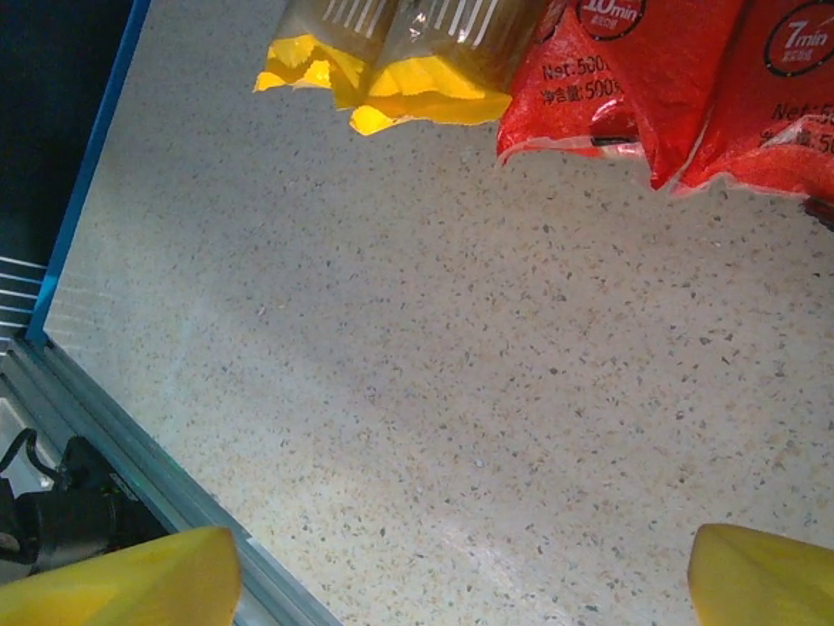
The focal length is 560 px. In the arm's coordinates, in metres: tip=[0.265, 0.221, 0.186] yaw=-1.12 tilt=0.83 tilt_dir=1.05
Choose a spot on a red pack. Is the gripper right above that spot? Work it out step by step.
Red pack: pixel (809, 120)
Spot straight below the gripper: (673, 493)
Offset right in the image ≈ 0.061 m
Offset up in the image ≈ 0.104 m
Image right, in the arm's axes = (cos(yaw), sin(yaw)) = (cos(-1.12), sin(-1.12)) = (0.436, -0.900)
Image up, in the arm's axes = (-sin(yaw), cos(yaw)) = (0.900, 0.436)
Move = offset right × image right + offset up × image up = 0.061 × (0.436, -0.900) + 0.104 × (0.900, 0.436) = (0.120, -0.010) m
Target = tip + move = (0.265, 0.221) + (0.120, -0.010) = (0.385, 0.211) m
Distance to move = √(0.120² + (-0.010)²) = 0.120 m
Lined up (within 0.02 m)? 0.120 ≥ 0.02, so no
